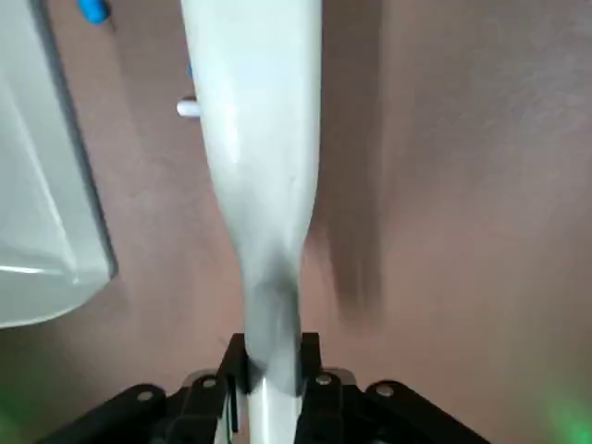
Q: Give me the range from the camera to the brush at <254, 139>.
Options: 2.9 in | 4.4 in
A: 4.4 in
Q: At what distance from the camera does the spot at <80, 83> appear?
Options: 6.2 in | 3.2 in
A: 6.2 in
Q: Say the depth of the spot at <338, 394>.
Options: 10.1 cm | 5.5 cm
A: 10.1 cm
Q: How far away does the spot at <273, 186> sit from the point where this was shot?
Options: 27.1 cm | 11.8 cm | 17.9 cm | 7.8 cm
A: 11.8 cm
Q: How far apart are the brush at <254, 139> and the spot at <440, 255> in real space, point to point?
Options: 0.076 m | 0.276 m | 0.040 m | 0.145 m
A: 0.145 m
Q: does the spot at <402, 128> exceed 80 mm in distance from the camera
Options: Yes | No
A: Yes
